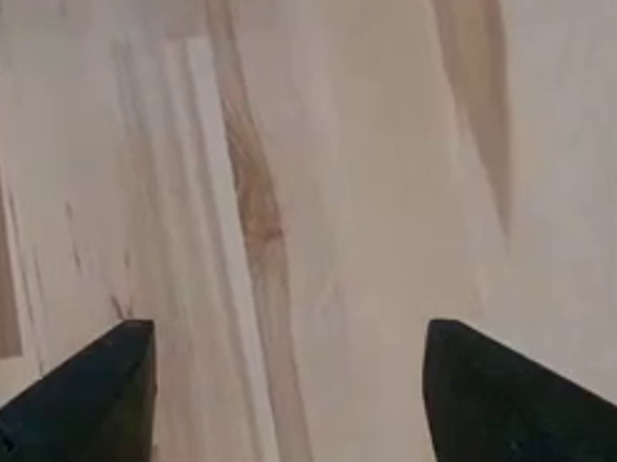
Input: What's the camera depth reading for the surface at [338, 173]?
Output: From the lens, the surface at [338, 173] is about 320 mm away.
Input: So how far away from us is the surface at [365, 163] in this picture?
Output: The surface at [365, 163] lies at roughly 323 mm from the camera.
Input: Do you think the surface at [588, 418] or the surface at [385, 338] is closer to the camera?
Output: In this photo, of the surface at [588, 418] and the surface at [385, 338], the one closer to the camera is the surface at [588, 418].
Input: Estimate depth: the surface at [440, 305].
Output: The surface at [440, 305] has a depth from the camera of 321 mm.
Input: Find the distance between the surface at [430, 148] and the camera.
Output: Relative to the camera, the surface at [430, 148] sits at a depth of 329 mm.
Input: depth of the surface at [73, 338]
Output: The surface at [73, 338] lies at roughly 293 mm from the camera.
Input: Distance between the surface at [588, 418] and the surface at [440, 305] please
Output: The surface at [588, 418] and the surface at [440, 305] are 243 mm apart.
